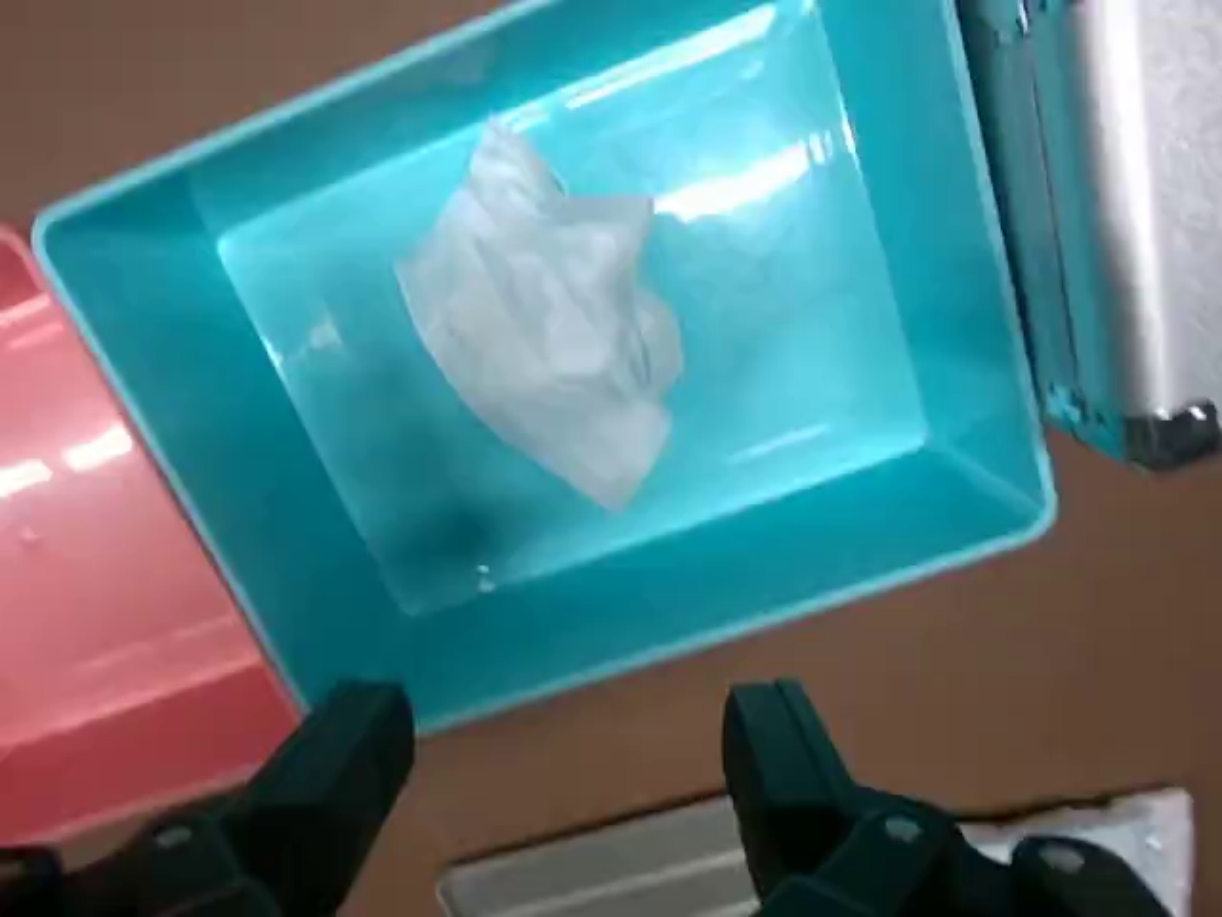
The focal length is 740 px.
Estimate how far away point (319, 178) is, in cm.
33.1
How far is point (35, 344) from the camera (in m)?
0.366
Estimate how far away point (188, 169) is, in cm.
26.2
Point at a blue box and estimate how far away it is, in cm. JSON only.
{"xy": [764, 574], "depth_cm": 32.7}
